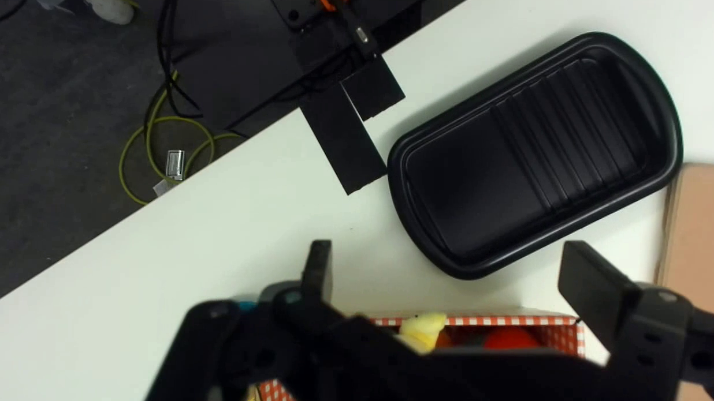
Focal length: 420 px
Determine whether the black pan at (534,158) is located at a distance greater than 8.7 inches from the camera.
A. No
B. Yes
B.

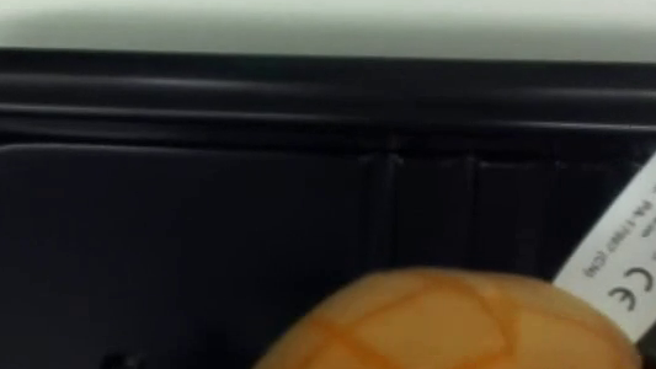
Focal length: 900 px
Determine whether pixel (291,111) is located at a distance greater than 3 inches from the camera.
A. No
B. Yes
B.

